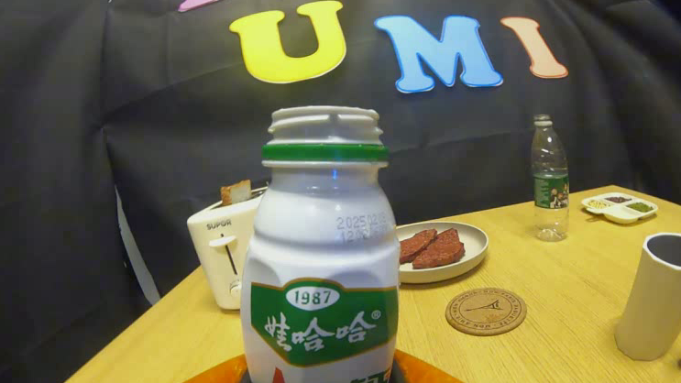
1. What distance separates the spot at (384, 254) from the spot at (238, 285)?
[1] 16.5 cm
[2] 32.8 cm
2
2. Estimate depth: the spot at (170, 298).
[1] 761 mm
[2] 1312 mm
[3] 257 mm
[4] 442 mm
4
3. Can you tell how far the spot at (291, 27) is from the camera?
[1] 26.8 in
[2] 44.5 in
1
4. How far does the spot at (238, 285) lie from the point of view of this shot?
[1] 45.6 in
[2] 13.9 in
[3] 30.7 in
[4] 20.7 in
2
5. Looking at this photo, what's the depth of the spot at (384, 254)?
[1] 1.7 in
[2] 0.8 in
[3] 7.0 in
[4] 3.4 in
4
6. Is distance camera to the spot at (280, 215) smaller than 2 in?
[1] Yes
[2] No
2
